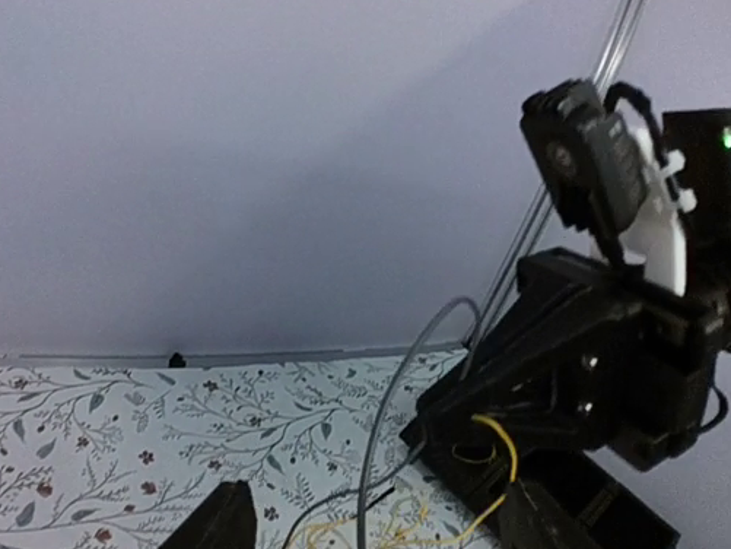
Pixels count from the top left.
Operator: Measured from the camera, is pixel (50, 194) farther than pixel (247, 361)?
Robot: no
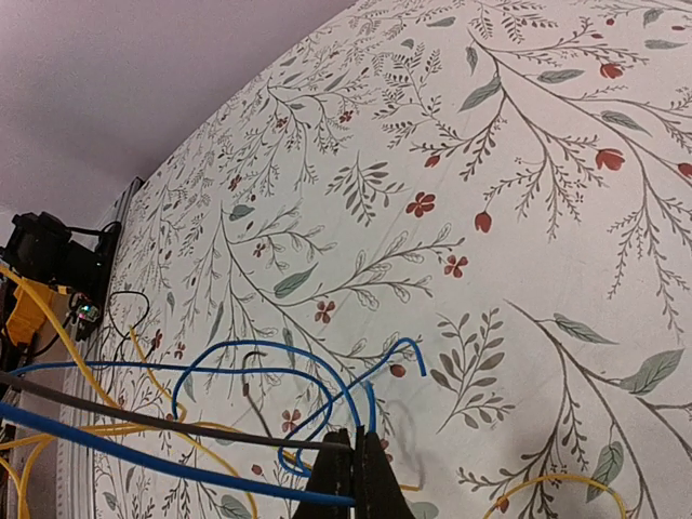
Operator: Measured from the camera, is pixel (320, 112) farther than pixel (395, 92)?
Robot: yes
